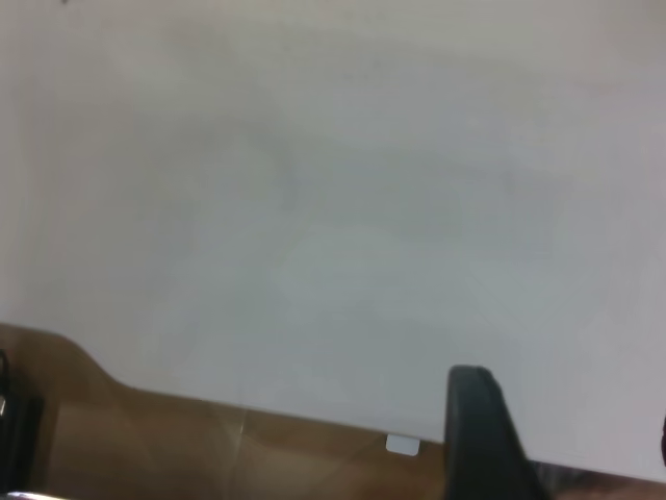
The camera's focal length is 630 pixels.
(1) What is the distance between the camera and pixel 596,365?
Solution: 15.9 inches.
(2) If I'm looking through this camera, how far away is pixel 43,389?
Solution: 47.0 inches.
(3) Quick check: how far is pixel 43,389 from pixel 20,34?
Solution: 34.9 inches.
